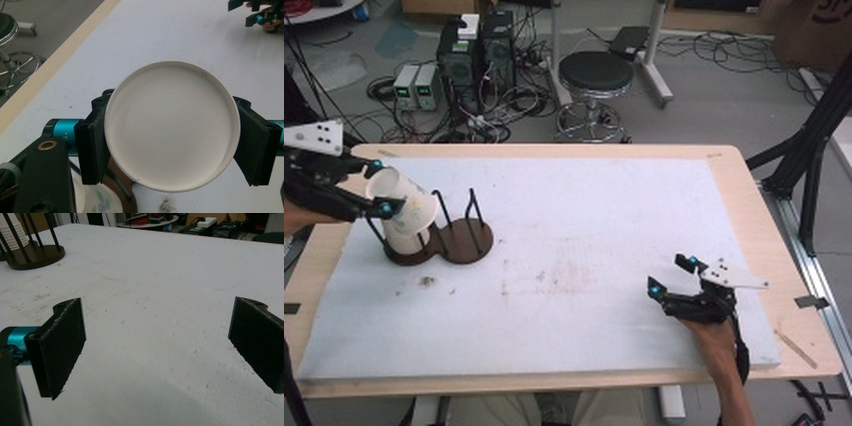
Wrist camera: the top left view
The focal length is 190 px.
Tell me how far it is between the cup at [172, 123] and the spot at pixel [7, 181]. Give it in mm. 62 millimetres
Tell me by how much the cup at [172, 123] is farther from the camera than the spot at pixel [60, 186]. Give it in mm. 31 millimetres
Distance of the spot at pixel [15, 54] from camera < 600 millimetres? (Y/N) N
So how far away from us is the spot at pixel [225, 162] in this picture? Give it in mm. 78 millimetres
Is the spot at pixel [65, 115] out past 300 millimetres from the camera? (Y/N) Y
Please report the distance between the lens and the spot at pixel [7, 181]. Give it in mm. 63 millimetres
